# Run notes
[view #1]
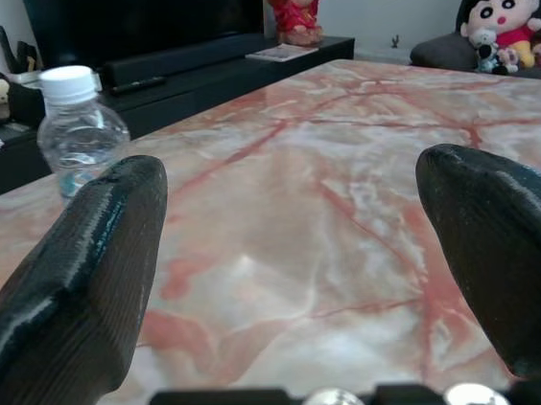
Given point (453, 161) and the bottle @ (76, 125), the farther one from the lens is the bottle @ (76, 125).
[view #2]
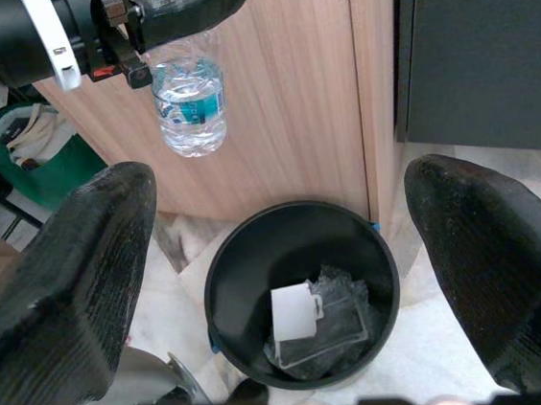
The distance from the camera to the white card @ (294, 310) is 67.1 cm.
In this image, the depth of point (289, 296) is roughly 68.0 cm.
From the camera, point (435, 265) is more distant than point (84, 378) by 2.8 cm.
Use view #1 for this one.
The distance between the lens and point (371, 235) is 29.4 cm.
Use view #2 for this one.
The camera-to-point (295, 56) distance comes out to 43.0 cm.
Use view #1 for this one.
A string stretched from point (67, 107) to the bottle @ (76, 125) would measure 1.1 cm.
